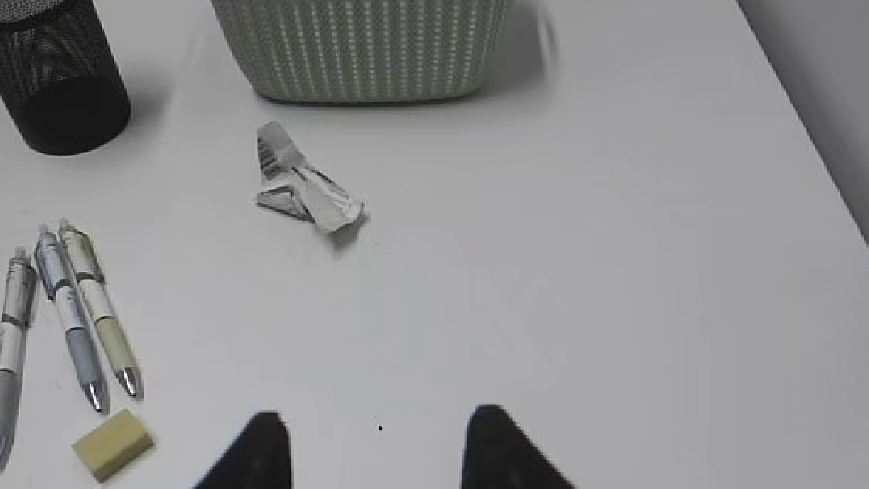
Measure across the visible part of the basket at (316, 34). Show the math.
True size ≈ 16.8 cm
Edges: (226, 36), (500, 36)
Apparent size = 500 - 226 = 274 px
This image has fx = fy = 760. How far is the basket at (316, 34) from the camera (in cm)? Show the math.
Depth = focal length · true size / apparent size = 760 · 16.8 / 274 = 46.6 cm
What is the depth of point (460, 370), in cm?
37.5
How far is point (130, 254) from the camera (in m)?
0.434
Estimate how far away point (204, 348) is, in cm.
39.2
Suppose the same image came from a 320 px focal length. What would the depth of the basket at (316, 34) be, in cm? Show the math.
Depth = focal length · true size / apparent size = 320 · 16.8 / 274 = 19.6 cm
